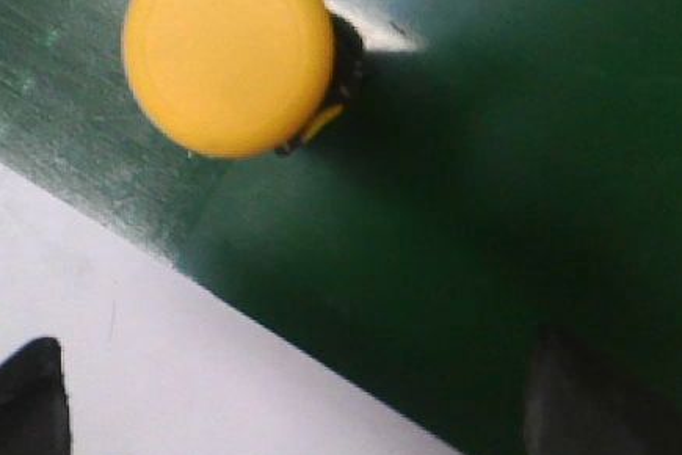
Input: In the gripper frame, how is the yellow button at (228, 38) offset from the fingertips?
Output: left 13 mm, up 51 mm, forward 12 mm
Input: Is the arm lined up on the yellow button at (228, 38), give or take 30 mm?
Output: no
